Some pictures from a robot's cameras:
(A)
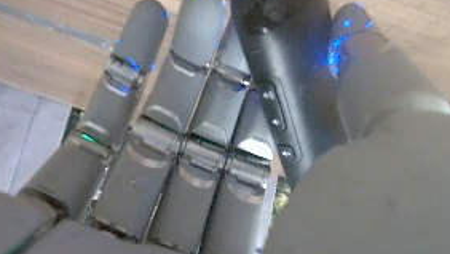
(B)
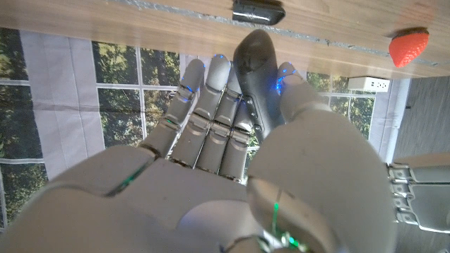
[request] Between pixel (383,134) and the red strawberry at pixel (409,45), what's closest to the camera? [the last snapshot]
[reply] the red strawberry at pixel (409,45)
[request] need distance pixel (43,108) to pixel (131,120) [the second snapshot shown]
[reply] 21.6 cm
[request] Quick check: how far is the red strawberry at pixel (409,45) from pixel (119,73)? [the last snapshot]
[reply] 63.0 cm
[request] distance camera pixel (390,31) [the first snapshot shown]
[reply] 18.1 cm
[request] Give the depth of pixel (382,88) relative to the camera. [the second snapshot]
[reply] 64.1 cm
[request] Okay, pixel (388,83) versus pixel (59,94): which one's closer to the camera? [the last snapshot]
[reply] pixel (59,94)
